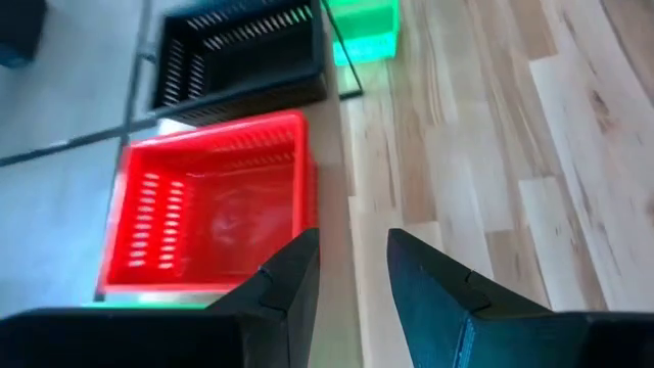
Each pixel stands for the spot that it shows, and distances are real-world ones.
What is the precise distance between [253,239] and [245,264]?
21mm

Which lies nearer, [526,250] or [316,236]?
[316,236]

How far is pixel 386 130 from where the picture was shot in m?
0.424

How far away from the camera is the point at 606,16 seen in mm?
375

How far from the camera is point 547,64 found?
381mm

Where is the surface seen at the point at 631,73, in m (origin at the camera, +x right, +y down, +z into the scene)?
(0.321, -0.121, 0.348)

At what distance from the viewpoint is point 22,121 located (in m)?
2.211

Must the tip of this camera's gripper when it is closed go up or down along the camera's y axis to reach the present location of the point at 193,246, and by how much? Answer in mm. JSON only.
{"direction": "down", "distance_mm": 34}

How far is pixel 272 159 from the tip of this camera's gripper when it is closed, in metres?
0.189

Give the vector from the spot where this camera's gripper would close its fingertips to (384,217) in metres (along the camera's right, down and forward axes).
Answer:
(0.055, 0.017, 0.281)

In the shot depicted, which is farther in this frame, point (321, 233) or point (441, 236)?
point (441, 236)

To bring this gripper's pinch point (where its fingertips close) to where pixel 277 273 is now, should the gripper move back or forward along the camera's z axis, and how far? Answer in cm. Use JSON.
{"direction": "back", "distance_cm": 3.8}

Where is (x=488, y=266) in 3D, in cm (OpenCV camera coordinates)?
(16.4, 8.2, 33.8)

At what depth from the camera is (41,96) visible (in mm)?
2229

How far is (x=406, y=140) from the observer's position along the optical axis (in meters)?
0.411

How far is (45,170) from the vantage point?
6.604 feet

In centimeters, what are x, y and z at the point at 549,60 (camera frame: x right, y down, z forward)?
(25.7, -14.7, 38.2)

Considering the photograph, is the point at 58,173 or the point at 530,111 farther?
the point at 58,173

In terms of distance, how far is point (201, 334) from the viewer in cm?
3.4

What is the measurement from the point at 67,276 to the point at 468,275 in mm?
2168

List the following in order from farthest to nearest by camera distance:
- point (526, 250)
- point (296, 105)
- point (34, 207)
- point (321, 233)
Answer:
point (34, 207) → point (526, 250) → point (296, 105) → point (321, 233)

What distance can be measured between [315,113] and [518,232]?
0.240m

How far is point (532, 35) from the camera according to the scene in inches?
15.65

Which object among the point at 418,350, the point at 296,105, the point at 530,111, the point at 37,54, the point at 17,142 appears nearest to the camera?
the point at 418,350

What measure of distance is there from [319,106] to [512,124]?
0.762ft

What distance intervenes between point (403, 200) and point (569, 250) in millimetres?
170

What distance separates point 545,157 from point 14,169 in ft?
9.434
